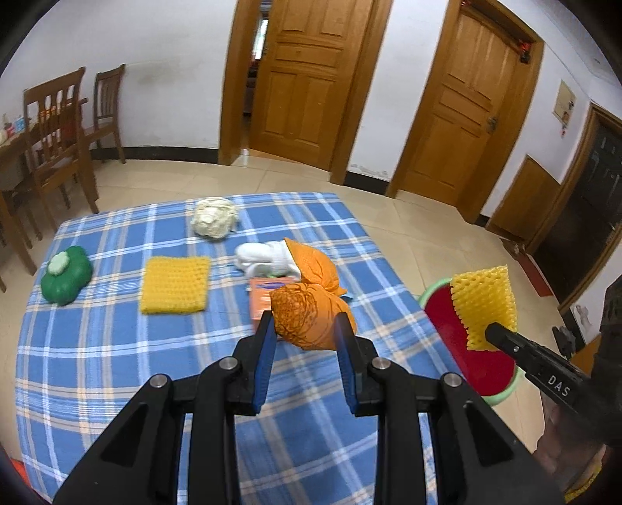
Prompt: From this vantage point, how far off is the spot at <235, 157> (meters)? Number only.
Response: 1.77

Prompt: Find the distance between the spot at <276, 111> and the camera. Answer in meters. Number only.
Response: 1.70

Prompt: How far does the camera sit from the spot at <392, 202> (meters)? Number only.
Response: 1.75

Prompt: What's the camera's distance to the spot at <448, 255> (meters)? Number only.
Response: 1.41

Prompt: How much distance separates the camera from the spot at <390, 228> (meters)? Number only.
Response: 1.47

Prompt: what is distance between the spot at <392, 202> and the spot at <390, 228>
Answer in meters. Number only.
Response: 0.39

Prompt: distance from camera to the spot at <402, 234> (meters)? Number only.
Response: 1.45

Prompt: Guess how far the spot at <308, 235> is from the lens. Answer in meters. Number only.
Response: 0.36

